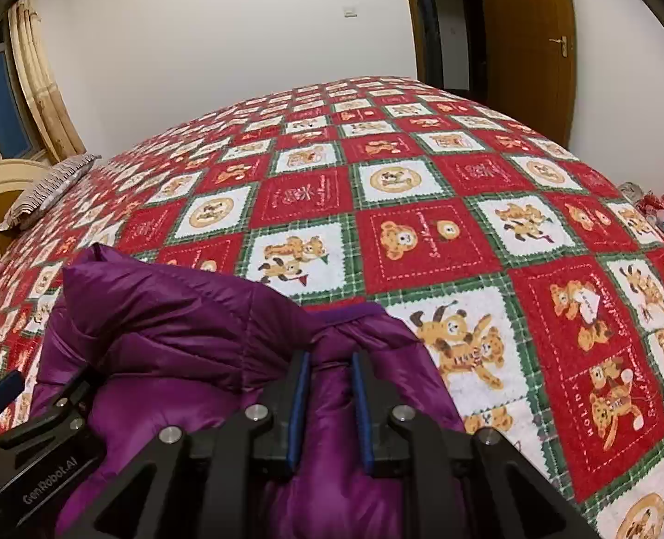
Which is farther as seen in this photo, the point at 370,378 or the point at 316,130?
the point at 316,130

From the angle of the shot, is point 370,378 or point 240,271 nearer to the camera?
point 370,378

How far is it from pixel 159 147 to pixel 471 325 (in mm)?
931

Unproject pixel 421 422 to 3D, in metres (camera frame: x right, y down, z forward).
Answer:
(0.025, 0.042, 0.067)

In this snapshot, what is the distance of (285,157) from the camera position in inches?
13.95

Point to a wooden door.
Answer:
(527, 52)

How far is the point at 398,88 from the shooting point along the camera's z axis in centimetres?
65.2

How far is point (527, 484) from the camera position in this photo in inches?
1.56

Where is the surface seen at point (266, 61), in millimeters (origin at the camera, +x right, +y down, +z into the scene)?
(-430, -1406, 1484)

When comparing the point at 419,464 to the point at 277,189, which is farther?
the point at 277,189

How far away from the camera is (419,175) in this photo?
267 mm

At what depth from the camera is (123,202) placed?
0.410m

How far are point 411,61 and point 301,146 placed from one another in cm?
200.3

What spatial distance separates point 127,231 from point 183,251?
155mm

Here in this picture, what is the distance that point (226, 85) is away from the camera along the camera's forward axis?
1.522m

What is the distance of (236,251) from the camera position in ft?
0.739

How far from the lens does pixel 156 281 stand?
0.337 feet

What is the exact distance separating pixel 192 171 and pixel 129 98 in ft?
5.984
